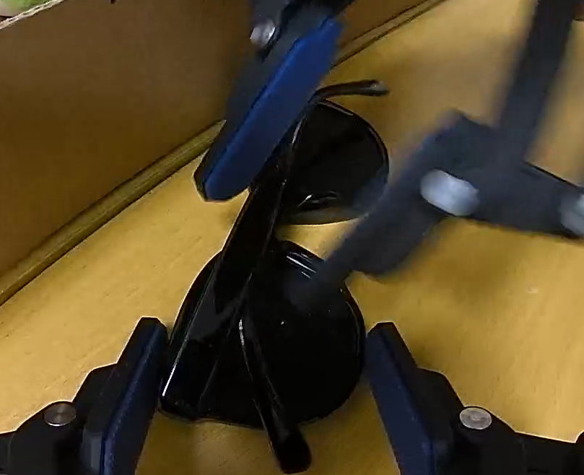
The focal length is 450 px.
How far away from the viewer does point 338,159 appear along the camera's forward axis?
16.3cm

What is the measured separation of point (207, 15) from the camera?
120 millimetres

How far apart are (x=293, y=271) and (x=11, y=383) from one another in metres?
0.094

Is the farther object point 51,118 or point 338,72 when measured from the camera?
point 338,72

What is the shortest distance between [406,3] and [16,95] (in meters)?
0.242

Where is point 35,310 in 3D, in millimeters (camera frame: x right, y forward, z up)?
(-82, 124, -24)

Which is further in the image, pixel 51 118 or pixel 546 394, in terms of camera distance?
pixel 546 394

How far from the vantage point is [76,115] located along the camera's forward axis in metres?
0.106

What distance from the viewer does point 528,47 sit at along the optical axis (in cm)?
6.8

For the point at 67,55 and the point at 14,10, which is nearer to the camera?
the point at 67,55

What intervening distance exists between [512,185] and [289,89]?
0.060 metres

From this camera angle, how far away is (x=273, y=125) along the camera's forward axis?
0.378 ft

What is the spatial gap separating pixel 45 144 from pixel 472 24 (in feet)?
0.897

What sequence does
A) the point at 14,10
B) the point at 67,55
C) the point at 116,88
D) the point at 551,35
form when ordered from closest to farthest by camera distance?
1. the point at 551,35
2. the point at 67,55
3. the point at 116,88
4. the point at 14,10

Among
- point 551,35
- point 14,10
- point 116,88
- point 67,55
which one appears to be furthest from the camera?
point 14,10

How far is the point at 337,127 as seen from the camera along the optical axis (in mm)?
170

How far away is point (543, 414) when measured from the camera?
0.120m

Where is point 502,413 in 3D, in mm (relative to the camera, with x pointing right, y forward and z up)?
(66, 120, -55)

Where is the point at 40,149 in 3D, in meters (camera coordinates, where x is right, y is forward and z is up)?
(-0.067, 0.103, 0.023)

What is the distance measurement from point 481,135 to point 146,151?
0.110 metres

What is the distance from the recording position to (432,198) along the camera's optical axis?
3.23 inches

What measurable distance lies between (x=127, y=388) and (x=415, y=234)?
6.6cm

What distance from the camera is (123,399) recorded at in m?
0.077
